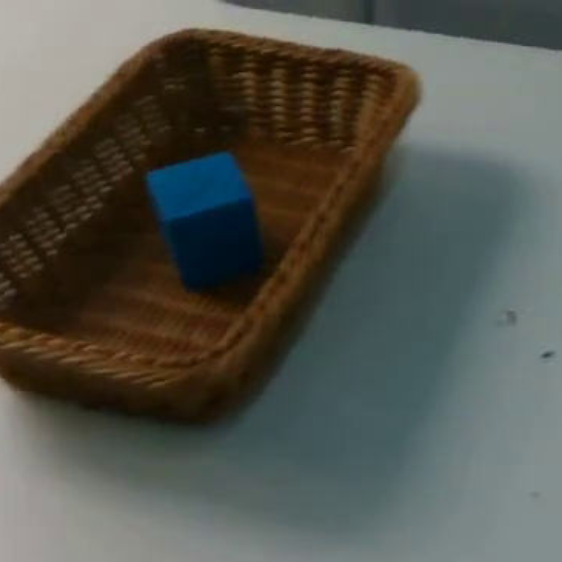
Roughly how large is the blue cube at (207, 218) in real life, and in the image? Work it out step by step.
Physical size ≈ 6.9 cm
Edges: (190, 161), (227, 280)
Apparent size = sqrt((227 - 190)^2 + (280 - 161)^2) = 125 px
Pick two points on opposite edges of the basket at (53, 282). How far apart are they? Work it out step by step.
Physical size ≈ 17.8 cm
Edges: (52, 135), (316, 287)
Apparent size = sqrt((316 - 52)^2 + (287 - 135)^2) = 305 px
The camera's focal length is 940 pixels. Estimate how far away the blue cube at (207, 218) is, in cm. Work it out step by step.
Distance = focal length * physical size / apparent size = 940 * 6.9 / 125 = 51.9 cm
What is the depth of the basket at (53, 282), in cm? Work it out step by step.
Distance = focal length * physical size / apparent size = 940 * 17.8 / 305 = 54.9 cm
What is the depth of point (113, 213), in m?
0.585
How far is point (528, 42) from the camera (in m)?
0.786
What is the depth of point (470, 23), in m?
0.790
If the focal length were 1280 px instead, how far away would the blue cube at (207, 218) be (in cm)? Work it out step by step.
Distance = focal length * physical size / apparent size = 1280 * 6.9 / 125 = 70.7 cm
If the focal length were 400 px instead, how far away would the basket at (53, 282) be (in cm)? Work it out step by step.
Distance = focal length * physical size / apparent size = 400 * 17.8 / 305 = 23.3 cm
